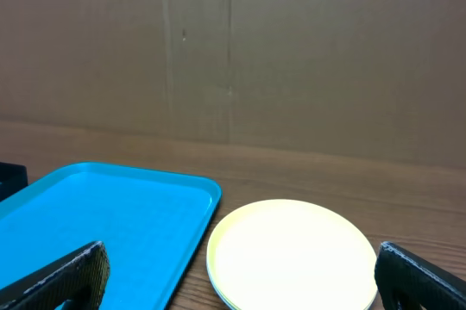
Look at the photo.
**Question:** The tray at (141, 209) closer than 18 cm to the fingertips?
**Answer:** Nope.

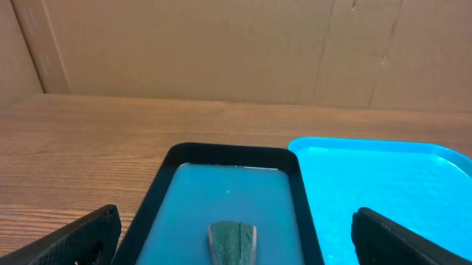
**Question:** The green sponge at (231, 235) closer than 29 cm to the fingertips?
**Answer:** Yep.

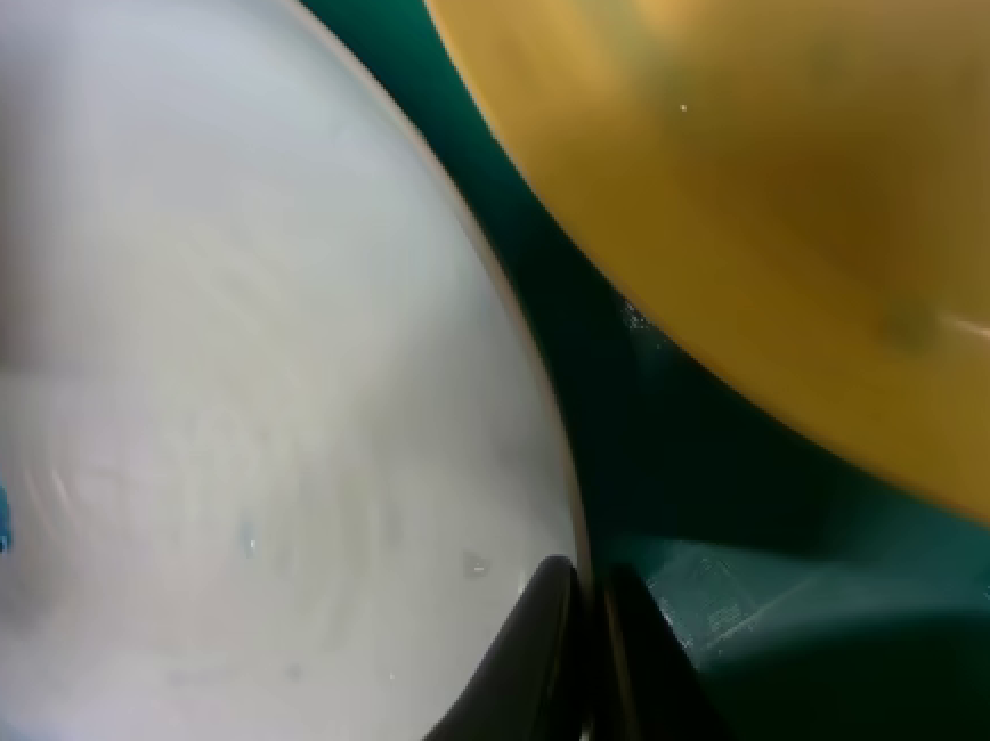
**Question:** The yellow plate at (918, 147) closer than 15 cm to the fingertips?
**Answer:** Yep.

